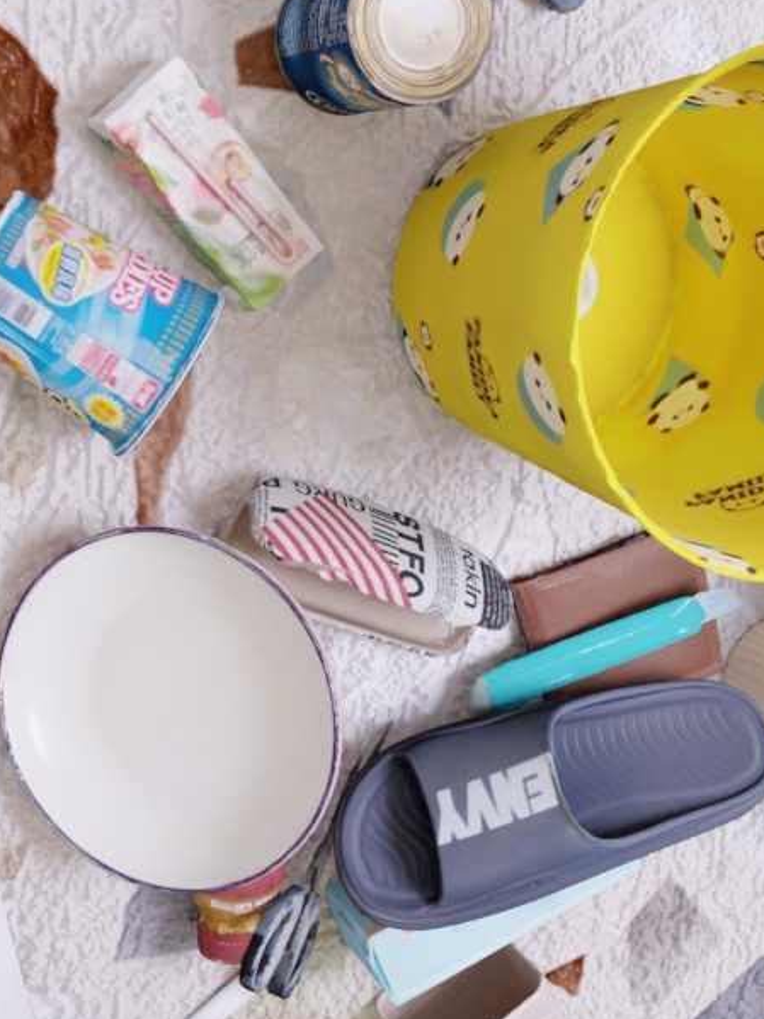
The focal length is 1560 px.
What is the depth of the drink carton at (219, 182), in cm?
78.4
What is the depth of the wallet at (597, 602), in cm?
93.9
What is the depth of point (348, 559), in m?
0.824
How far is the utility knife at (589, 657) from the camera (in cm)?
90.9
